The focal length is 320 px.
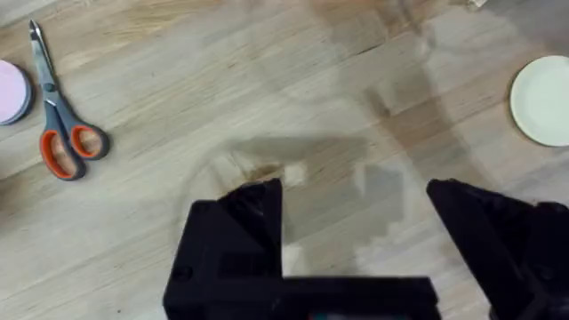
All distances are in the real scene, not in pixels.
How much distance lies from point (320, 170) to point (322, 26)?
7.31 inches

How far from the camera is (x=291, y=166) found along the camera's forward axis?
1.346 ft

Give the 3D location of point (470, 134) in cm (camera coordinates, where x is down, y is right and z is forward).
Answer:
(-3.6, 24.0, 41.2)

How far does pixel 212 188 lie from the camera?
1.343 feet

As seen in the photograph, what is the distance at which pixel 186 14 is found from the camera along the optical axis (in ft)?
1.374

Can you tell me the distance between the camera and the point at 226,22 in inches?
16.46

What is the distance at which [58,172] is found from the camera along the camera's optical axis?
0.400 m

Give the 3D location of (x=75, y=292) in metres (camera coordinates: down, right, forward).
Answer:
(0.161, -0.258, 0.404)

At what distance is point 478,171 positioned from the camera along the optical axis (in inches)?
16.13

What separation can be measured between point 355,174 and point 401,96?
116 mm

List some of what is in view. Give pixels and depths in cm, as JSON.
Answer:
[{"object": "pink dish", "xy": [13, 93], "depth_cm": 40.1}, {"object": "cream plate", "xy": [542, 100], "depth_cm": 40.8}]

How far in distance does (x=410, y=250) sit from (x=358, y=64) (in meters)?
0.244

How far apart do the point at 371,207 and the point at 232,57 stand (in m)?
0.261

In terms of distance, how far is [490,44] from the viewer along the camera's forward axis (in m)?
0.416

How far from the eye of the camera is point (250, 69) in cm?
41.6
